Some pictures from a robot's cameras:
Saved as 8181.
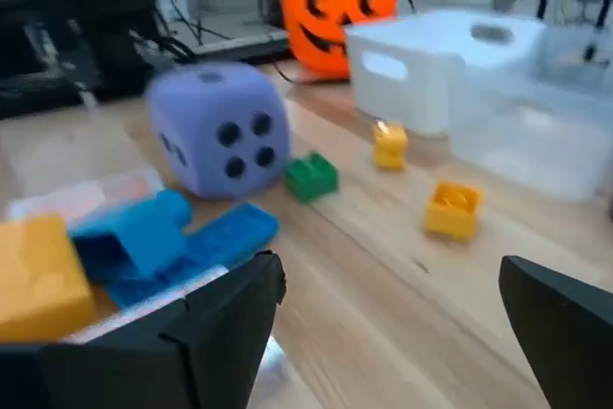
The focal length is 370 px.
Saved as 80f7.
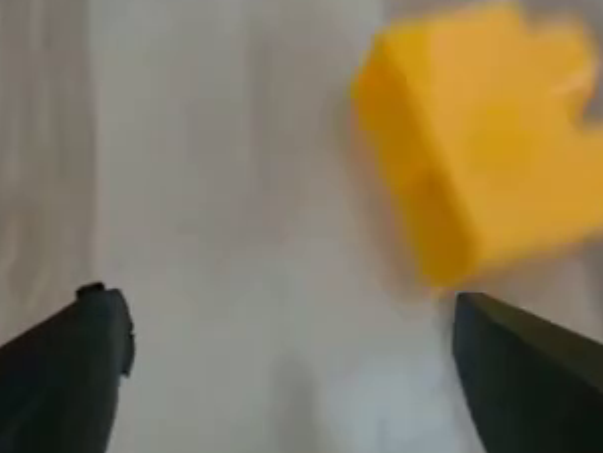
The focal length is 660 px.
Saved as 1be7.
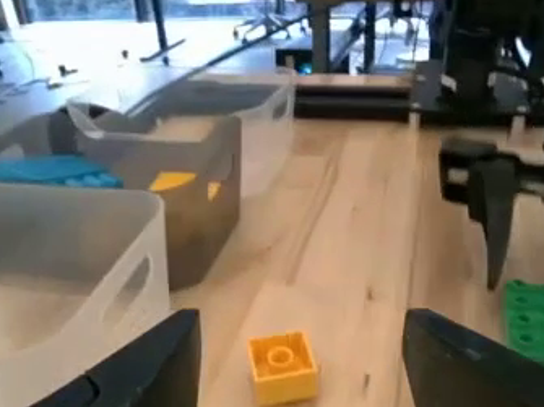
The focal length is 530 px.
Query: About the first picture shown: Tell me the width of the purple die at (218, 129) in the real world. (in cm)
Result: 9.5cm
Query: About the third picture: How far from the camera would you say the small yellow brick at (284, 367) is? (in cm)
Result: 27.1cm
